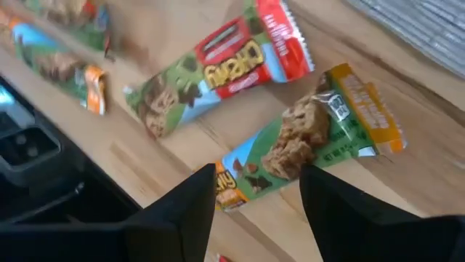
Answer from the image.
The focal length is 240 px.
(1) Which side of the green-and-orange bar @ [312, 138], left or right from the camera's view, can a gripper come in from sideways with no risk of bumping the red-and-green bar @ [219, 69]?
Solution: right
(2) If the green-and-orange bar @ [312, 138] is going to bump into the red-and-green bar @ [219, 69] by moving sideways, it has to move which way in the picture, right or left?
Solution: left
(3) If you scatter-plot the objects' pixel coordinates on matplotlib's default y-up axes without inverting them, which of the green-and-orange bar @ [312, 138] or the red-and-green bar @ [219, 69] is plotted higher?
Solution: the green-and-orange bar
